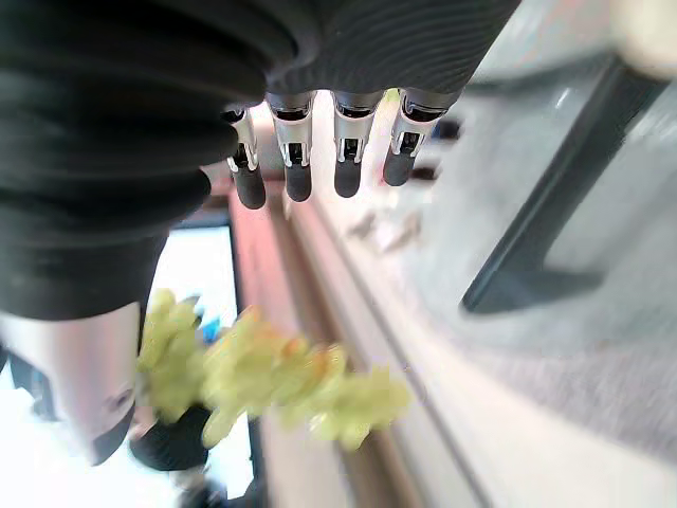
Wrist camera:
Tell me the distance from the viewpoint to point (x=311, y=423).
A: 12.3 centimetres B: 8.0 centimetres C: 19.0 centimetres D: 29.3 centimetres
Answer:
C
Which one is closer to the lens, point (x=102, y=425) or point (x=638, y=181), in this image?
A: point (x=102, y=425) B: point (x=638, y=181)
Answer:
A
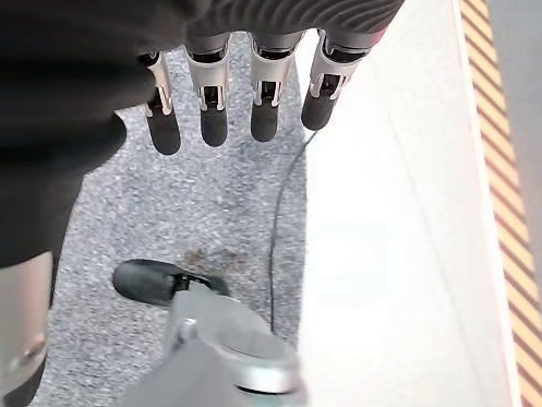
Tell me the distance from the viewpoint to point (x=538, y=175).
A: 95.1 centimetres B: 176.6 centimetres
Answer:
A
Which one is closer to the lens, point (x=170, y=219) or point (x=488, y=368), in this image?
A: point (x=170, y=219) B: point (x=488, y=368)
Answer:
A
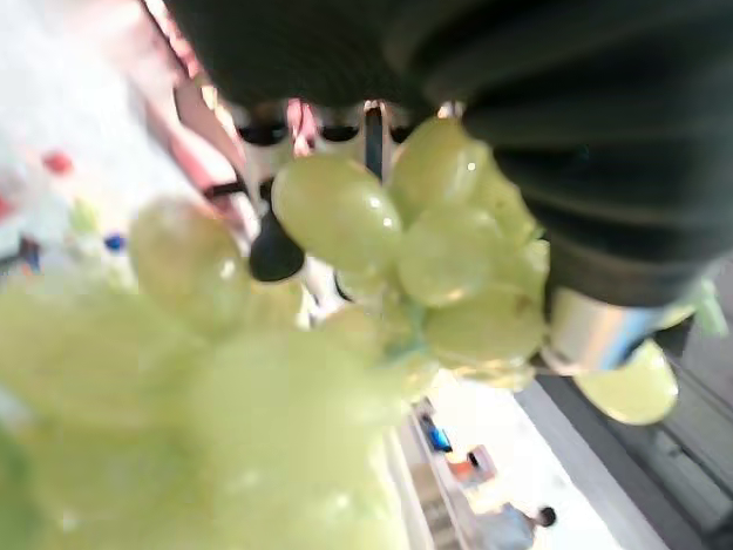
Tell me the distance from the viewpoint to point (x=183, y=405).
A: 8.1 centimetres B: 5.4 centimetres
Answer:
A
